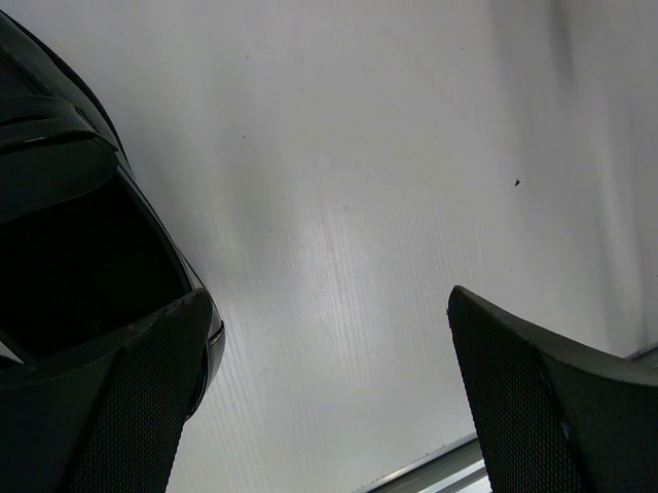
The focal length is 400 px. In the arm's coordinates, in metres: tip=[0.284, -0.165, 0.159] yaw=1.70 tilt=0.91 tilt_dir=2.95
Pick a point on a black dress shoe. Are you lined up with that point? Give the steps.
Black dress shoe: pixel (87, 251)
Going straight down, the gripper lands at: (252, 269)
Error right in the image ≈ -0.098 m
Error up in the image ≈ 0.017 m
Image right, in the arm's axes = (cos(yaw), sin(yaw)) = (cos(1.70), sin(1.70)) = (-0.129, 0.992)
Image up, in the arm's axes = (-sin(yaw), cos(yaw)) = (-0.992, -0.129)
Move = error right * image right + error up * image up = -0.098 * (-0.129, 0.992) + 0.017 * (-0.992, -0.129) = (-0.004, -0.099) m
Goal = tip + move = (0.284, -0.165) + (-0.004, -0.099) = (0.280, -0.264) m
Length of the move = sqrt((-0.004)^2 + (-0.099)^2) = 0.099 m
Lined up (within 0.02 m)? 0.099 >= 0.02, so no
